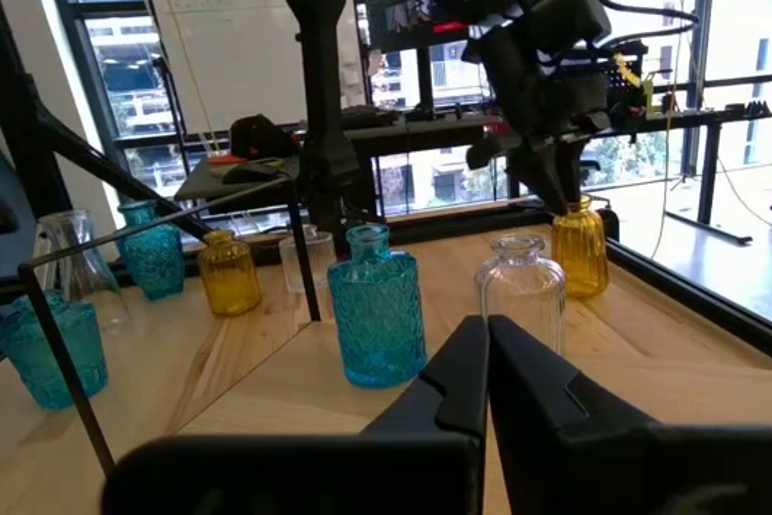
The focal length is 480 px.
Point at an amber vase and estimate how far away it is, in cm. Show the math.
Pixel: (580, 255)
Opposite edges: (576, 204), (582, 296)
Size in pixels = √((582 - 576)² + (296 - 204)²) = 92 px
True size ≈ 10.5 cm
Distance = focal length · true size / size in pixels = 480 · 10.5 / 92 = 54.8 cm
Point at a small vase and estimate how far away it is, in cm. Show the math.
Pixel: (224, 261)
Opposite edges: (218, 231), (238, 313)
Size in pixels = √((238 - 218)² + (313 - 231)²) = 84 px
True size ≈ 10.3 cm
Distance = focal length · true size / size in pixels = 480 · 10.3 / 84 = 58.9 cm
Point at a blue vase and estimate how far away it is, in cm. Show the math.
Pixel: (372, 281)
Opposite edges: (367, 225), (387, 385)
Size in pixels = √((387 - 367)² + (385 - 225)²) = 161 px
True size ≈ 11.4 cm
Distance = focal length · true size / size in pixels = 480 · 11.4 / 161 = 34.0 cm
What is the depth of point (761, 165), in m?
3.745
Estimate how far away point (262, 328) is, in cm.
53.7
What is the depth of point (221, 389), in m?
0.429
